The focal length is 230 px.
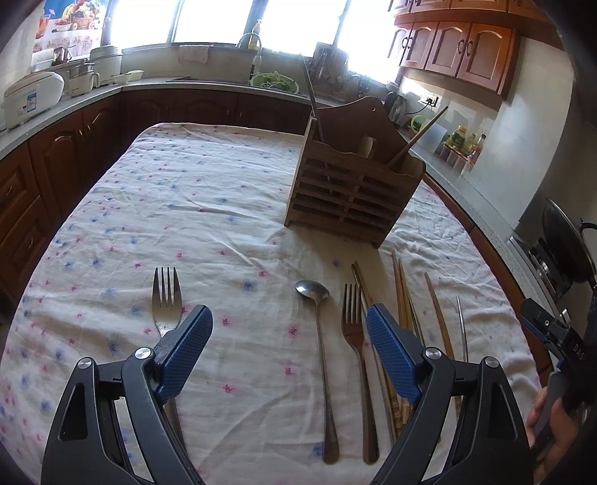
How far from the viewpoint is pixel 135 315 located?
0.16 metres

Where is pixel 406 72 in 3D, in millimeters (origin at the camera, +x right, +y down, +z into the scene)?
(1031, -1489, 1375)

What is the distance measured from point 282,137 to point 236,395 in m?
0.52

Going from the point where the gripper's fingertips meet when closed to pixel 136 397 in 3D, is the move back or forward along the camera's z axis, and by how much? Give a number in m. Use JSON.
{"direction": "back", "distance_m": 0.084}

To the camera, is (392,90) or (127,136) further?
(392,90)

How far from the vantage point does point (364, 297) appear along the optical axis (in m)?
0.24

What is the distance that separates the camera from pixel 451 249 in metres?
0.38

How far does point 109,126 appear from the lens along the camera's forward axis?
33.33 inches

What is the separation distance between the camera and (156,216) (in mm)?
252

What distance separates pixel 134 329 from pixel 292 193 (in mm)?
221

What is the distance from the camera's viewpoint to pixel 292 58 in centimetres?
126.2

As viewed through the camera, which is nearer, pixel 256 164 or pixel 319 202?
pixel 319 202

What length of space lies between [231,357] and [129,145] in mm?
1463

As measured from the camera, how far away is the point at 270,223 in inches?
11.59

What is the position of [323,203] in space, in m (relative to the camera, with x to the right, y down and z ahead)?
(0.044, -0.051, 0.277)

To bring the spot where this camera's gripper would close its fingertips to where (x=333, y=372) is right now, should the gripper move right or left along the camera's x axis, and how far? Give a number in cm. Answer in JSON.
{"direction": "right", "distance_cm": 4.0}

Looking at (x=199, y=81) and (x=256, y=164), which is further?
(x=199, y=81)

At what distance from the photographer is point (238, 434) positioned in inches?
4.67

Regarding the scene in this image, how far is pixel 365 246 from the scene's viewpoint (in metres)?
0.31

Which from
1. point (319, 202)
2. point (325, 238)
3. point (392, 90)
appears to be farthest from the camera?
point (392, 90)

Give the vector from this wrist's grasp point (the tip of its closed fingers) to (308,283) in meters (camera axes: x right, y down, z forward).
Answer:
(0.022, 0.005, 0.104)

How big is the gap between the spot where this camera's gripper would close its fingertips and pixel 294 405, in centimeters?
8.9

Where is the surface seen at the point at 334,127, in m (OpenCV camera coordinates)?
(0.061, -0.151, 0.263)

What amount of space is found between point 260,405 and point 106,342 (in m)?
0.14

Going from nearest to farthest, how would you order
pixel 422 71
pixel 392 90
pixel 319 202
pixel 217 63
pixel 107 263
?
pixel 107 263 → pixel 319 202 → pixel 422 71 → pixel 217 63 → pixel 392 90

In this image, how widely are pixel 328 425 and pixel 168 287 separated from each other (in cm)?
17.9

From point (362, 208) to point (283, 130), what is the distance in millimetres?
1075
